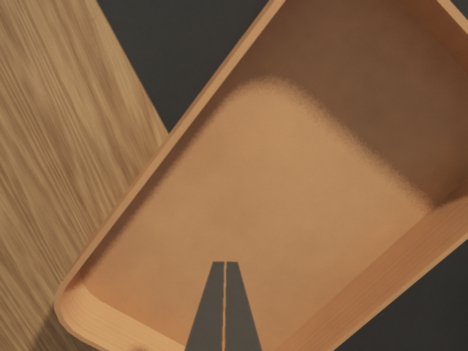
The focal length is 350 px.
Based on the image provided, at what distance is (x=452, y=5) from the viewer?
15.3cm

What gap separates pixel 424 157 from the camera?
0.214 m

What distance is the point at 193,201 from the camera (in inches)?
8.71

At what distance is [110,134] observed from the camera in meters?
0.207

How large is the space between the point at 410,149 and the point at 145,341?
21.6cm

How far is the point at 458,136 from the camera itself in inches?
8.24

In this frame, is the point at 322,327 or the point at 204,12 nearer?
the point at 204,12

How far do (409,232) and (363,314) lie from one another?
61mm

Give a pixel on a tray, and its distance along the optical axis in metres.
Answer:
(292, 182), 0.218 metres

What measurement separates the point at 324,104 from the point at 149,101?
3.91 inches

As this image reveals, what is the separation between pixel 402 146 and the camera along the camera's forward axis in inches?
8.30

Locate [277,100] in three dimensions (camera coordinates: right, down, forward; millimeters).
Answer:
(24, -42, 198)

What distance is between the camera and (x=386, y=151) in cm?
21.2

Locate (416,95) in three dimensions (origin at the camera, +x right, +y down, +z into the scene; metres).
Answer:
(0.103, -0.045, 0.199)

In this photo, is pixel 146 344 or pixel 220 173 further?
pixel 146 344

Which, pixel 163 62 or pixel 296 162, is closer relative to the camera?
pixel 163 62

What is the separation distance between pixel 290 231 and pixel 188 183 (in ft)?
0.240

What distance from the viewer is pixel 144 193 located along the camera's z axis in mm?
218
